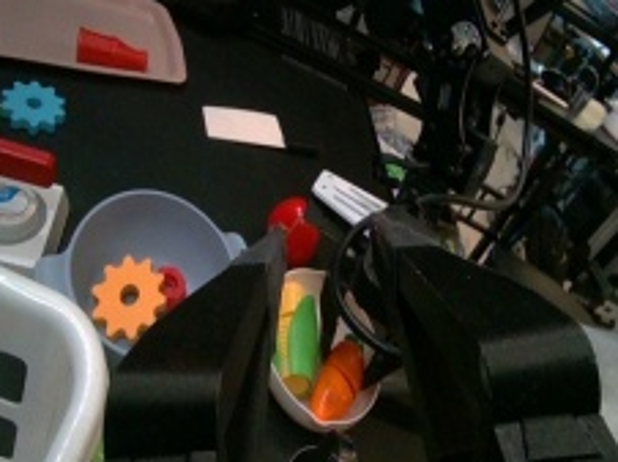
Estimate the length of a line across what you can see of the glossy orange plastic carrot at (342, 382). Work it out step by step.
Physical span ≈ 3.3 cm
Endpoints: (320, 372), (357, 390)
Apparent span = √((357 − 320)² + (390 − 372)²) = 41 px
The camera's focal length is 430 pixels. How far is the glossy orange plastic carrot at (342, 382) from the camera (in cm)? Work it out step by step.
Depth = focal length × physical span ÷ apparent span = 430 × 3.3 ÷ 41 = 34.6 cm
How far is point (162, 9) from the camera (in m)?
0.618
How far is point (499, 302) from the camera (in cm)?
8.4
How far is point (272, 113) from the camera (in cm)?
60.7
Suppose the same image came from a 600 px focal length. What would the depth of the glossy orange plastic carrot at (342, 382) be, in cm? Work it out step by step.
Depth = focal length × physical span ÷ apparent span = 600 × 3.3 ÷ 41 = 48.3 cm
